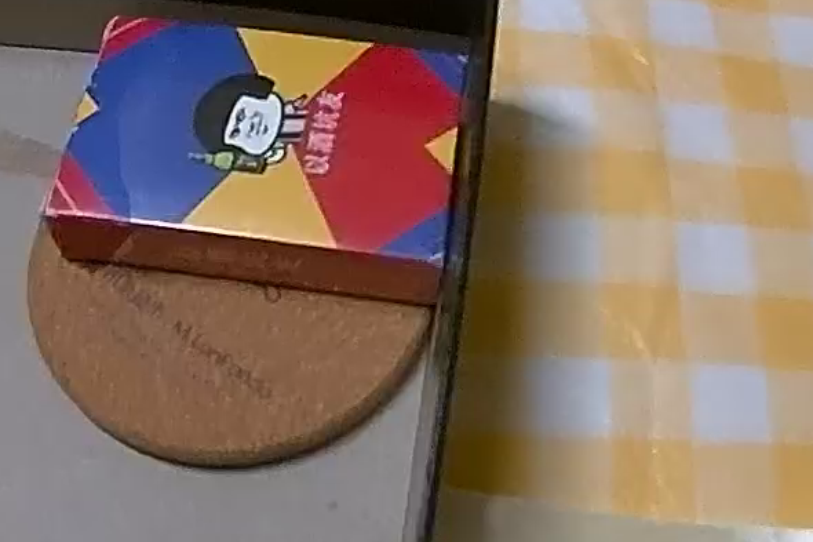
If the round cork coaster at (219, 373) is the target, which direction of camera turn would worsen the aim, left or right? Answer in JSON.

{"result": "right"}

A crop window starts centred on the image; to bring it closer to the round cork coaster at (219, 373), should it slide left or right? Answer in JSON.

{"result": "left"}

